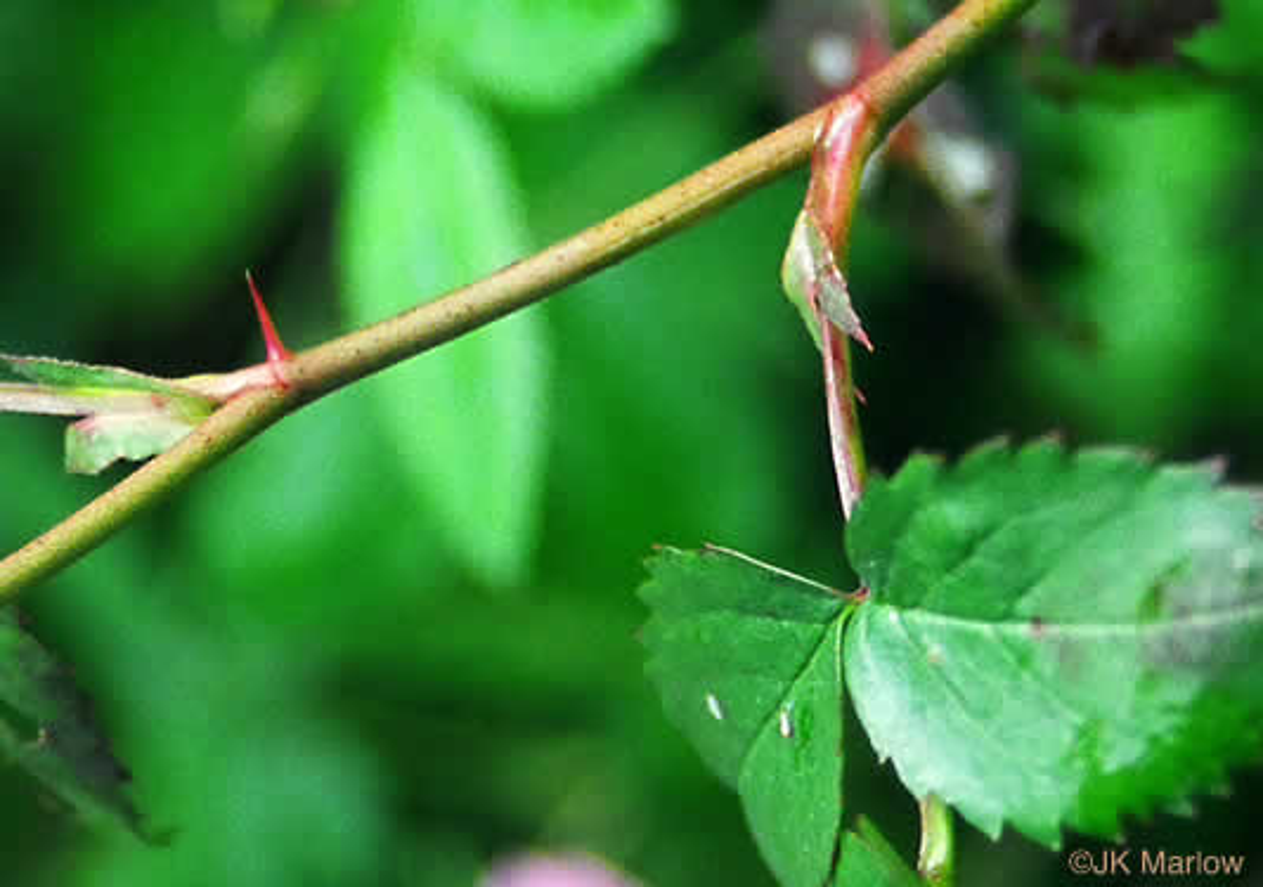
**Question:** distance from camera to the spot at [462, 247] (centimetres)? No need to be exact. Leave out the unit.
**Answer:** 17

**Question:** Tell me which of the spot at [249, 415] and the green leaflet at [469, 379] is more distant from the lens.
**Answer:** green leaflet at [469, 379]

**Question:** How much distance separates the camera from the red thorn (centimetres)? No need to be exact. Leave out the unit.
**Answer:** 11

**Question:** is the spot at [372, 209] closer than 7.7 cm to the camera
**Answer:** No

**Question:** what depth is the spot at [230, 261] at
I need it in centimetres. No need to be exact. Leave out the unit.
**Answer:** 22

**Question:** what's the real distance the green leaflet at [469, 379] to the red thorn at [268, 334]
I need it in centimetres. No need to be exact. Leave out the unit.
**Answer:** 6

